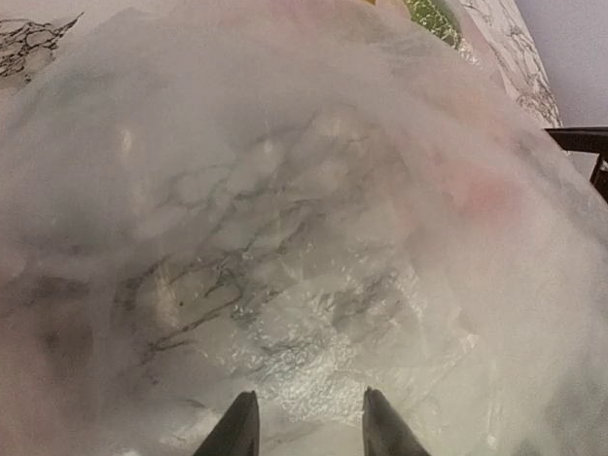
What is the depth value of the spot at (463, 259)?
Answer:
0.206 metres
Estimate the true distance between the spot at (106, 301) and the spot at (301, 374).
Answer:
0.090 metres
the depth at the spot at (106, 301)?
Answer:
0.105 metres
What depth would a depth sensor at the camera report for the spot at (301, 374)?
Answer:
0.141 metres
